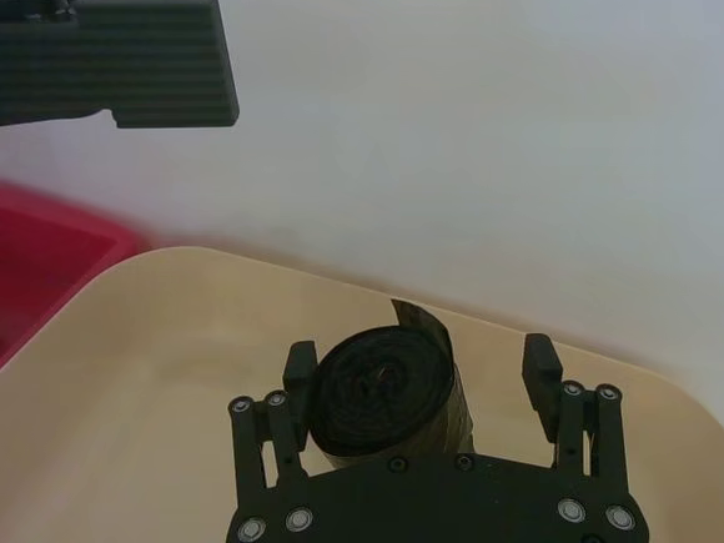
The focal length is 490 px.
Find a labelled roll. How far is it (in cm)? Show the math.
Position in the image: (387, 398)
Endpoints: (314, 390), (458, 373)
Span in the image = sqrt((458 - 314)^2 + (390 - 373)^2) = 145 px
Physical span: about 4.6 cm
Distance from the camera = focal length * physical span / span in the image = 490 * 4.6 / 145 = 15.5 cm
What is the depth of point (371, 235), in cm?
27.8
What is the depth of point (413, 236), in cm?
27.0
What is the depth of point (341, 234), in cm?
28.3
